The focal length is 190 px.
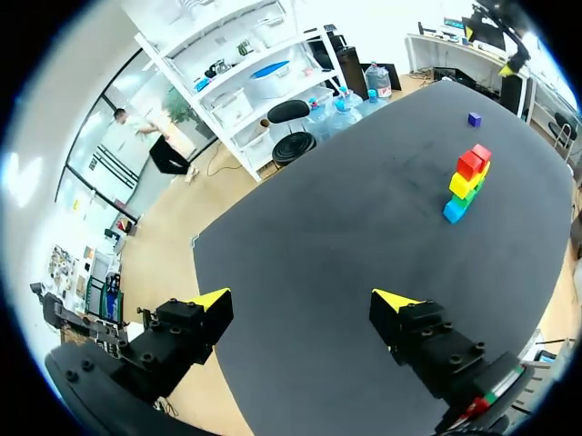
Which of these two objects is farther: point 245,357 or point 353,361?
point 245,357

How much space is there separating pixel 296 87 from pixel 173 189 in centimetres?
250.7

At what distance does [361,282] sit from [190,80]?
1904 mm

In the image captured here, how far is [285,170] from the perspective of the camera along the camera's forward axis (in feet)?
1.60

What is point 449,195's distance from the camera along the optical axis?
0.934 feet

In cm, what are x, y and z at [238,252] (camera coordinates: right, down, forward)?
(-13.9, 6.8, 41.6)

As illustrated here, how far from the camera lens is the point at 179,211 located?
7.033 feet

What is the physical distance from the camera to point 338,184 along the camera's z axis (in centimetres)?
40.0

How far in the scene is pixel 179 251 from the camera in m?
1.76

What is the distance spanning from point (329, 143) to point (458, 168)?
1.123 feet

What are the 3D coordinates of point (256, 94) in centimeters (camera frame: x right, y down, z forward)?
(-36.8, -109.1, 134.7)

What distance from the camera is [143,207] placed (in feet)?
9.11

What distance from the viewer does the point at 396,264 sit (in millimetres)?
277

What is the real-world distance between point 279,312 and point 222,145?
2822 millimetres

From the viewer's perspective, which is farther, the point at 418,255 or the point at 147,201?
the point at 147,201

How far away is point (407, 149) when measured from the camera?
0.37 metres

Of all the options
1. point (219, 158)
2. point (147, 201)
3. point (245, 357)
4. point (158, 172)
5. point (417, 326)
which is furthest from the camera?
point (147, 201)

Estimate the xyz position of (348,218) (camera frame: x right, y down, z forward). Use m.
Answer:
(0.092, -0.007, 0.352)

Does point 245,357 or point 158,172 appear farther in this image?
point 158,172

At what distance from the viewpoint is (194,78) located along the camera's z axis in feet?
3.70

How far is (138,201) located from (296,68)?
3.44m

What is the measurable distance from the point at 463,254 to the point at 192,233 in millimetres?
2104

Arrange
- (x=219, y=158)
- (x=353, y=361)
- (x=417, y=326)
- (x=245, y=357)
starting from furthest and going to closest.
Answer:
1. (x=219, y=158)
2. (x=245, y=357)
3. (x=353, y=361)
4. (x=417, y=326)
